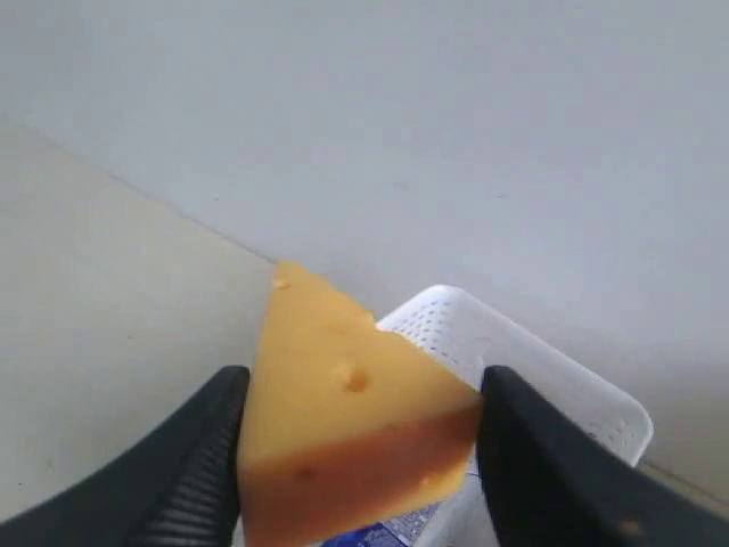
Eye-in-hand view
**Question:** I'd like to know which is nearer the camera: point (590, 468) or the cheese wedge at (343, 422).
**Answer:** point (590, 468)

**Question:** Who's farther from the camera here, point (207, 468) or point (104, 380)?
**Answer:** point (104, 380)

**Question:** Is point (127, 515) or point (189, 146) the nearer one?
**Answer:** point (127, 515)

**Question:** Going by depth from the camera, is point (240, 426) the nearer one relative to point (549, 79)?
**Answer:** yes

